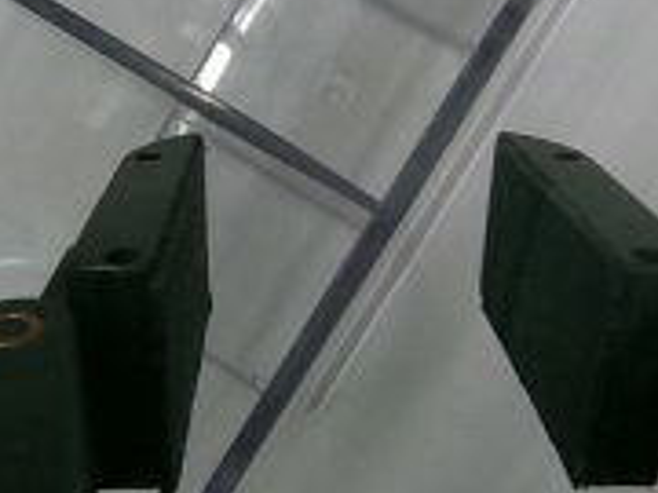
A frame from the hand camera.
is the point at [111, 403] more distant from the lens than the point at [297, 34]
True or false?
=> false
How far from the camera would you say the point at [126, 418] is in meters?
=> That's 0.081 m.
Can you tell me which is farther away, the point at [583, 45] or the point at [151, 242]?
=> Farther: the point at [583, 45]
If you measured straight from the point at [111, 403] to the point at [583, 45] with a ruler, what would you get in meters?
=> roughly 0.126 m
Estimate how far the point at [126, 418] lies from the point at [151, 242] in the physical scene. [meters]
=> Estimated: 0.018 m.
